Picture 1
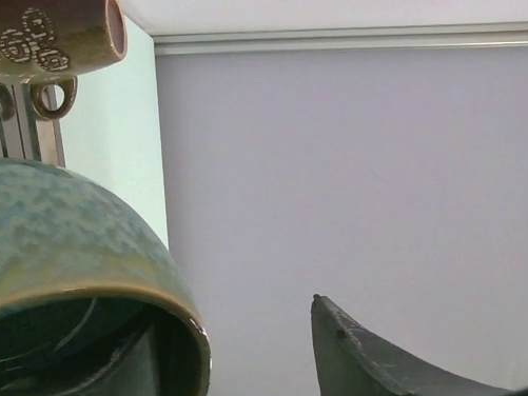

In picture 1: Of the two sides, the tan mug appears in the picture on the left.
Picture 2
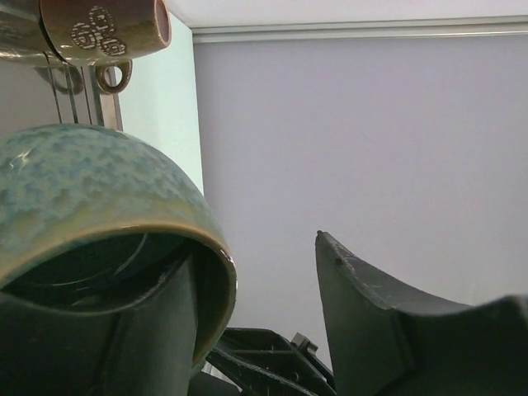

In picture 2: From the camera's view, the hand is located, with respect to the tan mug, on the right.
